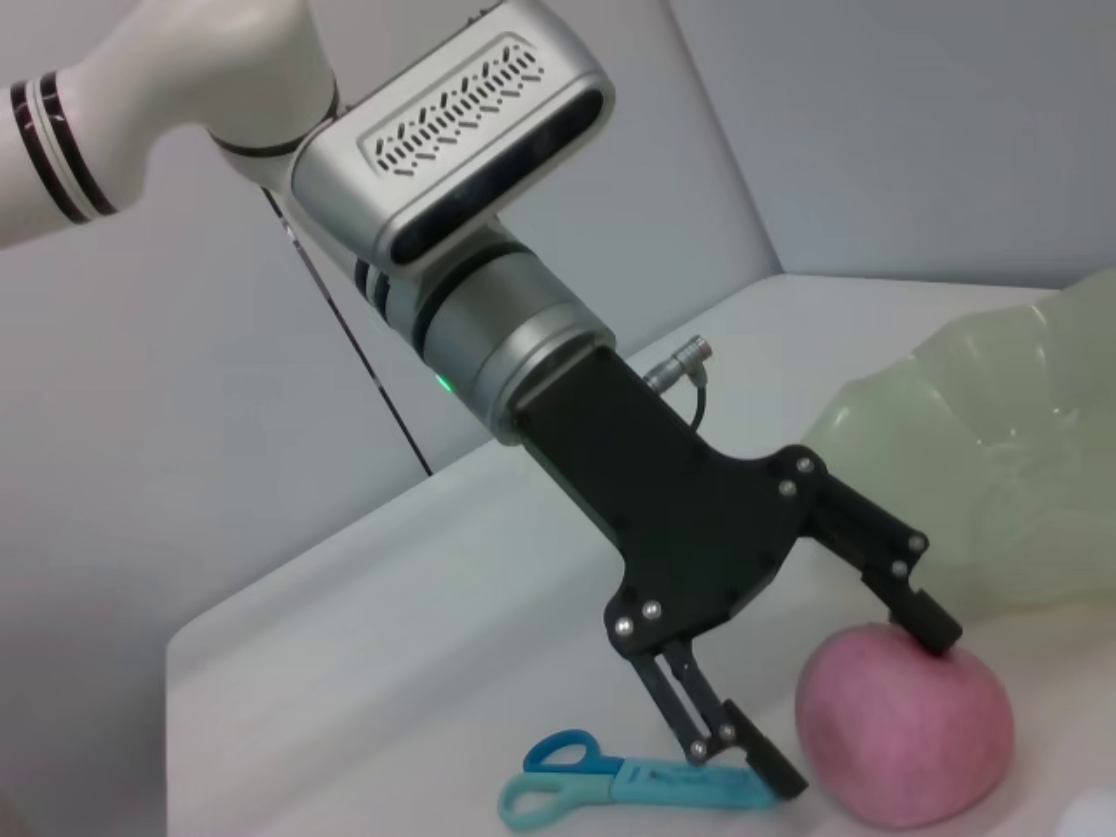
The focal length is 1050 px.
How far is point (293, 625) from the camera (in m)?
0.72
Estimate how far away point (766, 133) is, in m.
0.84
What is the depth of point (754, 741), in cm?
33.0
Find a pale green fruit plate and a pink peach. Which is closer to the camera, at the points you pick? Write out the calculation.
Pale green fruit plate: pixel (977, 445), depth ≈ 50.5 cm
Pink peach: pixel (911, 729), depth ≈ 32.1 cm
Depths: 32.1 < 50.5
Answer: pink peach
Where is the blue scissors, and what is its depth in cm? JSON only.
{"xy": [632, 790], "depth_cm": 40.7}
